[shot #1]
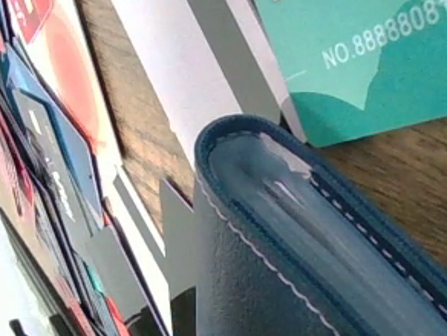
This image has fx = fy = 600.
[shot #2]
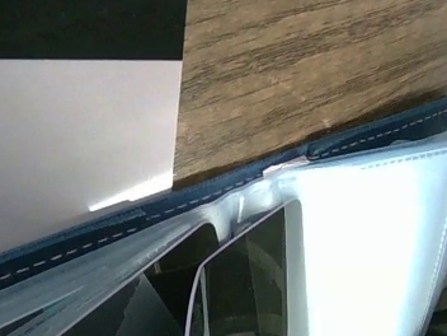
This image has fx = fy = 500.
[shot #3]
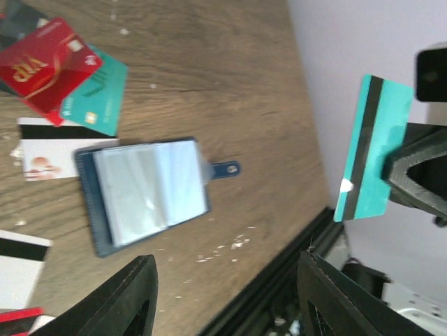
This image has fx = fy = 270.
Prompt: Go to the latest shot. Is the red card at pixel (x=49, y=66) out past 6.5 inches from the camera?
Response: yes

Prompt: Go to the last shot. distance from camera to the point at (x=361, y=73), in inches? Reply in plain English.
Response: Estimated at 25.4 inches.

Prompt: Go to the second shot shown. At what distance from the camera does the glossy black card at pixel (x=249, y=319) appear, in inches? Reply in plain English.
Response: Somewhere near 4.3 inches.

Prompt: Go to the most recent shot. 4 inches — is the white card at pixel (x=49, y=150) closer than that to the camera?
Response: no

